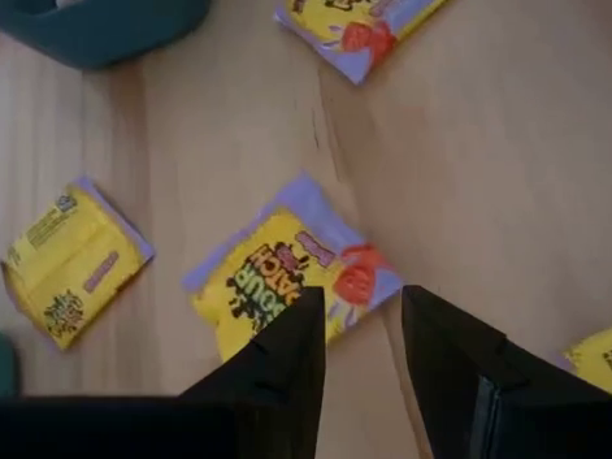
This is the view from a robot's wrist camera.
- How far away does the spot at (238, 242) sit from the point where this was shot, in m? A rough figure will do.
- About 0.21 meters.
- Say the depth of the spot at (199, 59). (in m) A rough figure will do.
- About 0.26 meters.
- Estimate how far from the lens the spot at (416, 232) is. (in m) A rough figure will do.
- About 0.18 meters.
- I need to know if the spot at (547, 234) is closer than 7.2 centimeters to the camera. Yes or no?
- No.
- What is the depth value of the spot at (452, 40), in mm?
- About 205 millimeters.
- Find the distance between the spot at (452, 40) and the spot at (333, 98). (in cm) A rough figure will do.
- About 6 centimeters.
